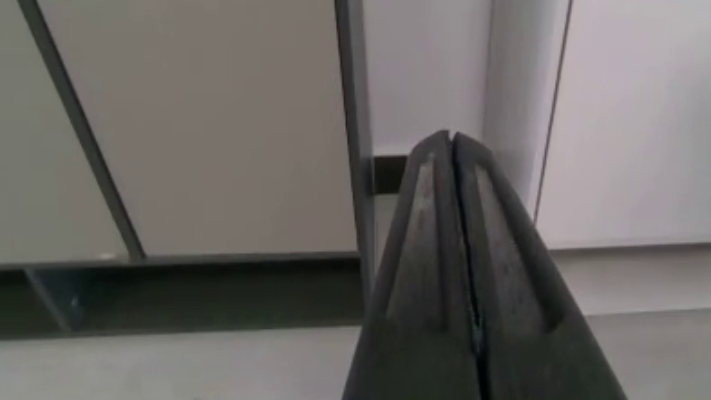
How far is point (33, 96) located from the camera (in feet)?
1.814

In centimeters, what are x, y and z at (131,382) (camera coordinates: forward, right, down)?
(73.9, -26.7, 21.8)

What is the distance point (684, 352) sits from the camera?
0.713 m

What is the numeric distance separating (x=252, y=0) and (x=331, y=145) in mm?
157

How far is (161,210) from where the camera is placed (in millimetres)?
639

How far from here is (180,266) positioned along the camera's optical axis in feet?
2.704

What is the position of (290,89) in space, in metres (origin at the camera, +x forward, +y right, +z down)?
(0.543, -0.059, -0.101)

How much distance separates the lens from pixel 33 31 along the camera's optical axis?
0.512 metres

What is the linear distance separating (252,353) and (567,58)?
509 mm

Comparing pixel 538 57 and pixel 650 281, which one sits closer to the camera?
pixel 538 57

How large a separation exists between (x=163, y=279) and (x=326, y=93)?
0.408m

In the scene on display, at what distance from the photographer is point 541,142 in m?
0.575

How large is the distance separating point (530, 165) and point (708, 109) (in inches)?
7.02

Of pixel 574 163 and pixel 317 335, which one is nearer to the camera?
pixel 574 163

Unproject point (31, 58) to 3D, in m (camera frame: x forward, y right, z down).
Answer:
(0.528, -0.278, -0.122)

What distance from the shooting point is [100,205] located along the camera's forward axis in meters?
0.635

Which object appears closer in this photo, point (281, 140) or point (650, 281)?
point (281, 140)

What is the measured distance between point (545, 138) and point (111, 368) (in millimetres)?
583

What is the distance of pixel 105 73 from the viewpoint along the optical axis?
0.536m

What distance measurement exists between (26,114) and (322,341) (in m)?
0.415

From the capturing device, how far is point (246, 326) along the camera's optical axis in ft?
2.540
